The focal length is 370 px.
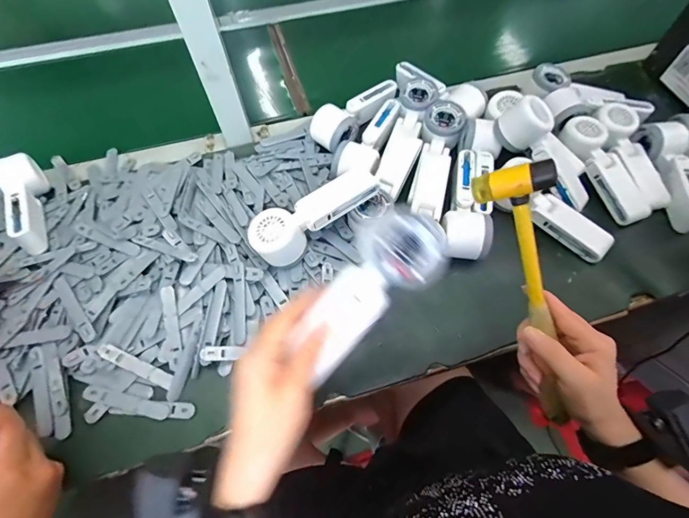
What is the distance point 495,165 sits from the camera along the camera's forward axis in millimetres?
502

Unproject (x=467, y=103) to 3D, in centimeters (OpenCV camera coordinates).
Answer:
(18.7, -23.8, 55.9)

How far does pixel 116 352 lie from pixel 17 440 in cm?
10.7

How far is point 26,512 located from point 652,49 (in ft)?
3.478

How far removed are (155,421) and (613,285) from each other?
1.837ft

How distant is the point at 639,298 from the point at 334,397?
15.45 inches

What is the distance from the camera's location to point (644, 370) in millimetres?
632

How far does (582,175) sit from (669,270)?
0.164 m

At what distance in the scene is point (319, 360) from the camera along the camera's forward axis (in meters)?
0.275

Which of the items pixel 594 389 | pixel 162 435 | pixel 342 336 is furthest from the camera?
pixel 162 435

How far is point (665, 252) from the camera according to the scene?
47.8cm

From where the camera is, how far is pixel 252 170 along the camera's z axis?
522 millimetres

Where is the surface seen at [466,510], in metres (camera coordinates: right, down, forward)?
(0.086, 0.177, 0.257)

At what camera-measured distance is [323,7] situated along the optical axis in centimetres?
84.9

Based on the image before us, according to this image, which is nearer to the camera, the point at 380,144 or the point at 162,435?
the point at 162,435

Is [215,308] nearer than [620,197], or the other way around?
[215,308]

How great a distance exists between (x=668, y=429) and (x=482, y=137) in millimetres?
389

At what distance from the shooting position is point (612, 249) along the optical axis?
467mm

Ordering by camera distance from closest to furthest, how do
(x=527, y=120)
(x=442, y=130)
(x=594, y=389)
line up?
(x=594, y=389) < (x=527, y=120) < (x=442, y=130)

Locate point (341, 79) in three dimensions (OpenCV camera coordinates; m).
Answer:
(-0.017, -0.864, 1.762)

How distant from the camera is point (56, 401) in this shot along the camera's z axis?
38.9 cm

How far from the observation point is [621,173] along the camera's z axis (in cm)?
50.9

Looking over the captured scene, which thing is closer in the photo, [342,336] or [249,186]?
[342,336]
